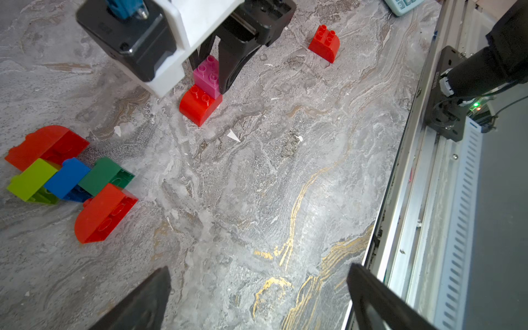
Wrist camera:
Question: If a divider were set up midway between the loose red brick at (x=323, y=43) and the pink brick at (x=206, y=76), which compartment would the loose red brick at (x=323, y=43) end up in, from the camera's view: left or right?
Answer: right

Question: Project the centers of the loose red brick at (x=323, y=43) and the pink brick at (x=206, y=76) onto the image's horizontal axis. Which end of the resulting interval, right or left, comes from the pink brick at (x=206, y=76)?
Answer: left

